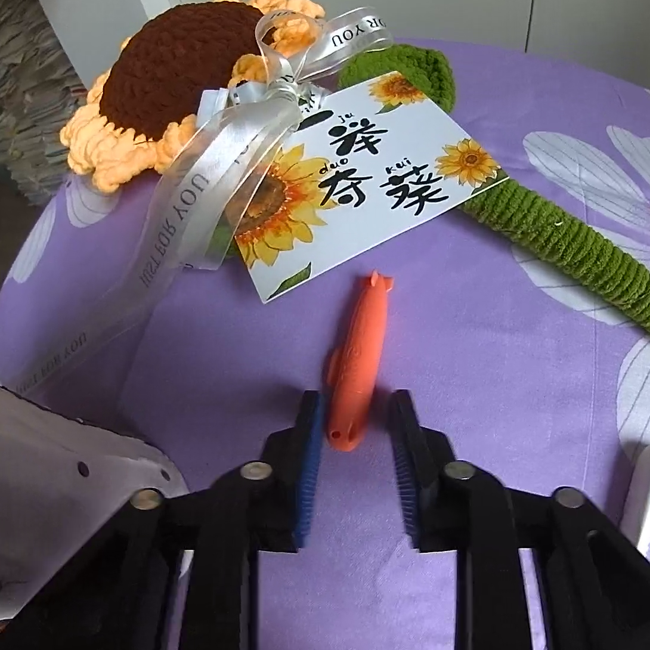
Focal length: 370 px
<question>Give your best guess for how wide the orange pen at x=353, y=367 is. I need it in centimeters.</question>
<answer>Around 2 centimeters</answer>
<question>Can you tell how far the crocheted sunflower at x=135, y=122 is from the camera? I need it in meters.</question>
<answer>Around 0.17 meters</answer>
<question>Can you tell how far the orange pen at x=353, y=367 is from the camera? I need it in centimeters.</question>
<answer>Around 13 centimeters</answer>
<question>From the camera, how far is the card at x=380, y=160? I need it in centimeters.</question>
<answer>Around 14 centimeters</answer>
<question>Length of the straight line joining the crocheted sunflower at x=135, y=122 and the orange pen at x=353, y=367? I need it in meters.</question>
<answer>Around 0.19 meters</answer>
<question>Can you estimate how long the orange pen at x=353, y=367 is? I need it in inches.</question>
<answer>Around 3 inches</answer>
